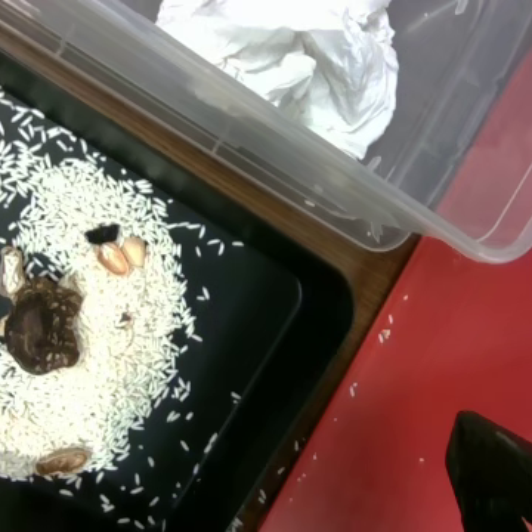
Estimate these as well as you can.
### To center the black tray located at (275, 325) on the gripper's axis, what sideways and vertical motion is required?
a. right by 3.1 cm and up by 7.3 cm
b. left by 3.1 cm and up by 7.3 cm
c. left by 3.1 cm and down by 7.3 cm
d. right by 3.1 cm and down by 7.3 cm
d. right by 3.1 cm and down by 7.3 cm

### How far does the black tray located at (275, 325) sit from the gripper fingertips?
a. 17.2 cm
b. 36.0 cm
a. 17.2 cm

